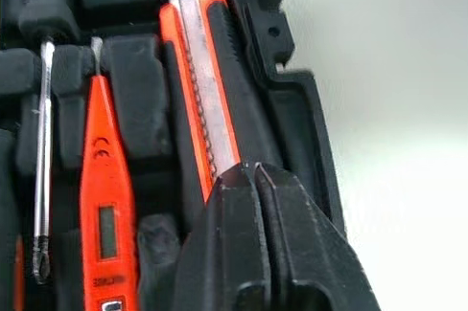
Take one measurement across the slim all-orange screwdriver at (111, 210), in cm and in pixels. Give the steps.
Actual size: about 1.7 cm
Edges: (81, 212), (134, 209)
Apparent size = sqrt((134 - 81)^2 + (212 - 209)^2) = 53 px
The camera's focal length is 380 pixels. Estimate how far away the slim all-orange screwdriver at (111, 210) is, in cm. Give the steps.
Distance = focal length * actual size / apparent size = 380 * 1.7 / 53 = 12.2 cm
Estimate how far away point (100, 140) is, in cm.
13.4
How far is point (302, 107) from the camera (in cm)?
13.8
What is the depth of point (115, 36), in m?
0.160
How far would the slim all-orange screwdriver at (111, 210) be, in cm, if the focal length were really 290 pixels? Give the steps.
Distance = focal length * actual size / apparent size = 290 * 1.7 / 53 = 9.3 cm
